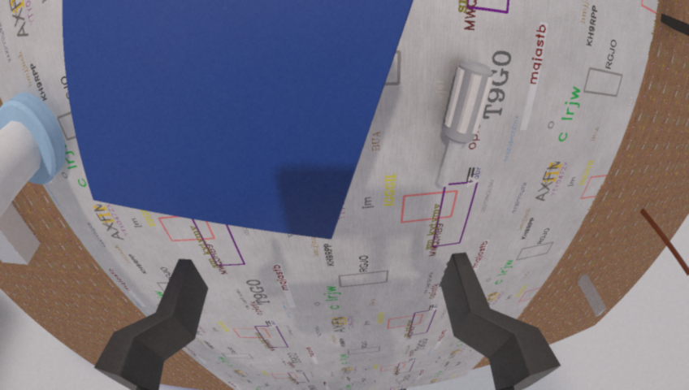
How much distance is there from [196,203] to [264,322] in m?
0.318

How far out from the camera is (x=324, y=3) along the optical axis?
77 millimetres

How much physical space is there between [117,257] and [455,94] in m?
0.381

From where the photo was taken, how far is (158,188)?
114 mm

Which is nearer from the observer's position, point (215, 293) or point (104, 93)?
point (104, 93)

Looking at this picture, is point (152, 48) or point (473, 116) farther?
point (473, 116)

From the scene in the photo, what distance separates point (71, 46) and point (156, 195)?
0.243ft

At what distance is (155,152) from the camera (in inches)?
4.05

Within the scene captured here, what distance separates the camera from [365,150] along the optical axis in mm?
223

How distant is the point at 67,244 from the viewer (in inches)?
58.08

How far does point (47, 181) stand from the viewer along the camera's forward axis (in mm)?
185

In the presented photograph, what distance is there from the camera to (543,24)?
0.531ft

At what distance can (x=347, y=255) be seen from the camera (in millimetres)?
299

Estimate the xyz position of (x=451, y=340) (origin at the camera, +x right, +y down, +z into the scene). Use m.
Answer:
(0.198, 0.270, 0.492)

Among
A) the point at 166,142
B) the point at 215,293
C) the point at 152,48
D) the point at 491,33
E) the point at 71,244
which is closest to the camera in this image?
the point at 152,48

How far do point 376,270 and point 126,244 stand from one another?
0.280 metres

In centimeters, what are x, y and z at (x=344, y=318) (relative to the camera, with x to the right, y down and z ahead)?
(0.1, 16.6, 38.6)
